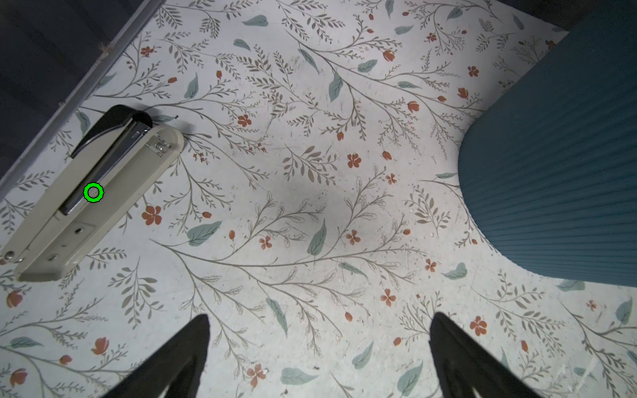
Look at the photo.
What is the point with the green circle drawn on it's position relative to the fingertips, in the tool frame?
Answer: Left: 18.0 centimeters / up: 1.1 centimeters / forward: 10.4 centimeters.
